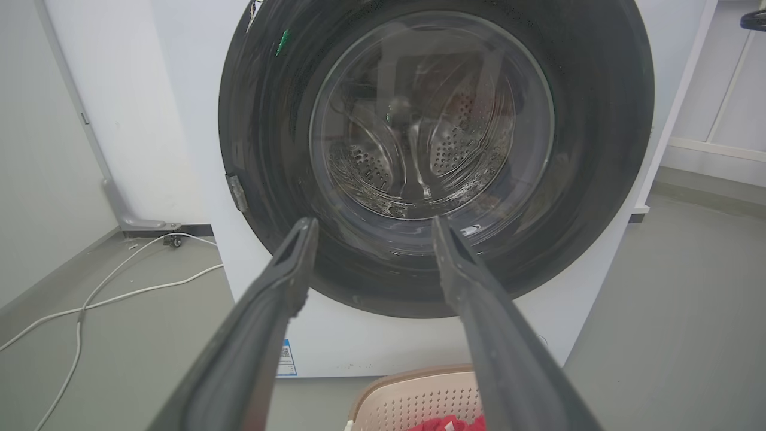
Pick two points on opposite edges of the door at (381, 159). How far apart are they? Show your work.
True size ≈ 49.5 cm
Endpoints: (222, 159), (642, 159)
Size in the image = 642 - 222 = 420 px
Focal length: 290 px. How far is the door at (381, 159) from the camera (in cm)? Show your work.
Distance = focal length × true size / size in the image = 290 × 49.5 / 420 = 34.2 cm
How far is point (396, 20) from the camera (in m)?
0.317
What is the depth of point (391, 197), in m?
0.454
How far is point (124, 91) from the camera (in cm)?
86.7
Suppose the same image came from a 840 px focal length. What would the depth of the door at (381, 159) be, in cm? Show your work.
Distance = focal length × true size / size in the image = 840 × 49.5 / 420 = 99.0 cm
